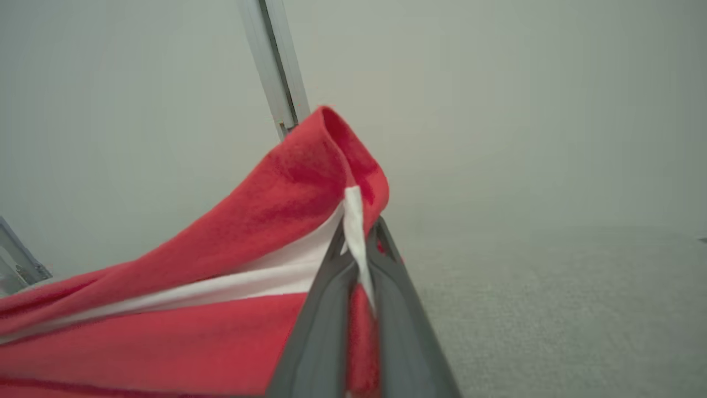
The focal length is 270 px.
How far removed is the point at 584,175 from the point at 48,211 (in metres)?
1.336

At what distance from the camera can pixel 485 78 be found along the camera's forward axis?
1.646ft

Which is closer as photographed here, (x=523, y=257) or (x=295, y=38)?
(x=523, y=257)

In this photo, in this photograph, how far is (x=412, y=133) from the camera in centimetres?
55.6

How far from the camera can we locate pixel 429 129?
21.60 inches

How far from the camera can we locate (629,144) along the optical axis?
52.4 cm

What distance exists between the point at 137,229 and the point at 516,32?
97.1cm

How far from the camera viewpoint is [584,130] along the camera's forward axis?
522 millimetres

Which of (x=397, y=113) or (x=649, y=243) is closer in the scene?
(x=649, y=243)

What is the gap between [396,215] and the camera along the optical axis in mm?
638

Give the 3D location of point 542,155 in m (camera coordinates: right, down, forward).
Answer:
(0.383, -0.082, 0.549)

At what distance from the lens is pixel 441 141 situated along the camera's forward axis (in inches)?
21.93

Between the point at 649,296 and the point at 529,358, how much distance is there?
13.8 cm

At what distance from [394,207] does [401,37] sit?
33.8cm

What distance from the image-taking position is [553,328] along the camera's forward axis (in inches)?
8.68

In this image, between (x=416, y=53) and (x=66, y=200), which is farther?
(x=66, y=200)

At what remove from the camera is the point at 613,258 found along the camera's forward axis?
11.06 inches

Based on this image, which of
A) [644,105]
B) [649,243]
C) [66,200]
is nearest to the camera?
[649,243]

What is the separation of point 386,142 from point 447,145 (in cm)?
12.5

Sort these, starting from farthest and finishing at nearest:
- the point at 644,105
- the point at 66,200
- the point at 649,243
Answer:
the point at 66,200 > the point at 644,105 > the point at 649,243

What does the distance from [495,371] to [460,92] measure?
46.5 cm

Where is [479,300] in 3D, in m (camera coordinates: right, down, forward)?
(0.121, 0.100, 0.258)

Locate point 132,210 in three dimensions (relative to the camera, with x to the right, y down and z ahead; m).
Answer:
(-0.569, 0.037, 0.693)
